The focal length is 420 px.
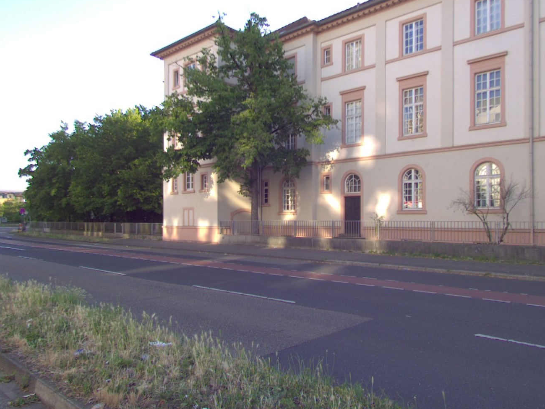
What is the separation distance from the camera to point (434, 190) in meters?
20.6

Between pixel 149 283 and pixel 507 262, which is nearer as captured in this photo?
pixel 149 283

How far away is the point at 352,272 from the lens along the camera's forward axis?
43.1 ft

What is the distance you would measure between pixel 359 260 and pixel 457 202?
4429mm

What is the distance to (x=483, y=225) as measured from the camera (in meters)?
19.0

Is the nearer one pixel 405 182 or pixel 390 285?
pixel 390 285

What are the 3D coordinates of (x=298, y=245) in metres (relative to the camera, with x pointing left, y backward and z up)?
(-1.29, -20.84, -1.97)

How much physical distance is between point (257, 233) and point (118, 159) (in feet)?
53.7

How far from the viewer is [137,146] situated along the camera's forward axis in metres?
36.3

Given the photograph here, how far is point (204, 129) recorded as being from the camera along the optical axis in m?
22.5

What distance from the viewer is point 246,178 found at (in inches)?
950

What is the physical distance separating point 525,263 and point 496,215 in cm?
509

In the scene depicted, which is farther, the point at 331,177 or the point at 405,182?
the point at 331,177

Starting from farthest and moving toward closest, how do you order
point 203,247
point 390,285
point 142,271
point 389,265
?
point 203,247 → point 389,265 → point 142,271 → point 390,285

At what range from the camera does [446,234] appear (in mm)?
20063

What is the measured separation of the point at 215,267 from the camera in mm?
13924

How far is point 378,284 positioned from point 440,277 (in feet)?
8.92

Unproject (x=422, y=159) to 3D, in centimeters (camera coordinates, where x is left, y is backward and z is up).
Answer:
(-750, -2099, 216)

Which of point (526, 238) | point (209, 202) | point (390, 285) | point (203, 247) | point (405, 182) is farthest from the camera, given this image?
point (209, 202)

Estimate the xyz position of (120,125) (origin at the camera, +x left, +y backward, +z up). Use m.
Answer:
(12.64, -34.84, 6.39)

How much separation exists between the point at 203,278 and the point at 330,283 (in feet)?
10.9

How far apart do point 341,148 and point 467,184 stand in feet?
24.0

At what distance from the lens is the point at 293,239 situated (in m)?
21.1
